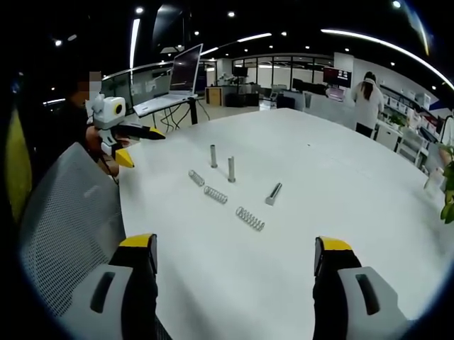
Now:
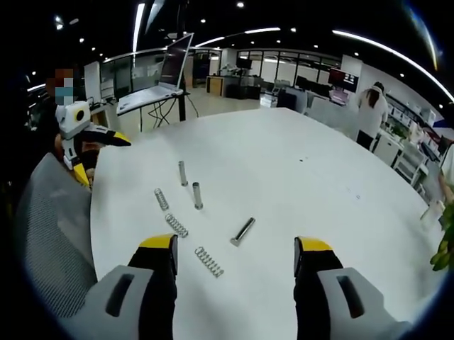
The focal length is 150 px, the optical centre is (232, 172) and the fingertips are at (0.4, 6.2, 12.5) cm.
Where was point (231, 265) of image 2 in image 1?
[269, 219]
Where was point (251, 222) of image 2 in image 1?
[279, 185]
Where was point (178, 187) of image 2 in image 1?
[209, 169]
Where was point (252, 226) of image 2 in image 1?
[281, 190]
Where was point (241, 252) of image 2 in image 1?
[276, 208]
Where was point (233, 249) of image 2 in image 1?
[269, 207]
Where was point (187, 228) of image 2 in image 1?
[225, 196]
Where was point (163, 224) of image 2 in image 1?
[201, 196]
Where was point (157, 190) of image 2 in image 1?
[190, 171]
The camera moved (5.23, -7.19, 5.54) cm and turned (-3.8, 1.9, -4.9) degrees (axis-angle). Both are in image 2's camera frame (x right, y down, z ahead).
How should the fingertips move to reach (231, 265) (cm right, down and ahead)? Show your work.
In image 1: (269, 219)
Lens distortion: too large to triangulate
Estimated depth ~ 19.6 cm
Right of the camera ~ -0.2 cm
Down from the camera ~ 13.9 cm
Offset = (right, down, depth) - fingertips = (-0.2, 13.9, 19.6) - (0.4, 6.2, 12.5) = (-0.6, 7.7, 7.1) cm
Between the fingers? no
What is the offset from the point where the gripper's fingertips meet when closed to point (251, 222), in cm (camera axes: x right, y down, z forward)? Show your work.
In image 1: (279, 185)
Lens distortion: small
Without the rotation = (279, 185) rotated by (3.8, -1.9, 4.9) degrees = (273, 179)
Shift in y = 179 - 222 = -43 px
Pixels from centre = 179 - 172 = 7 px
Depth = (focal length * move down - pixels from centre * move ahead) / shift = (150 * (-7.19) - 7 * 5.54) / (-43) = (-1078.5 - 38.78) / (-43) = -1117.28 / (-43) = 26.0 cm
Right of the camera ~ 3.4 cm
Down from the camera ~ 8.9 cm
Offset = (right, down, depth) - fingertips = (3.4, 8.9, 26.0) - (0.4, 6.2, 12.5) = (3.0, 2.7, 13.5) cm
Between the fingers? no
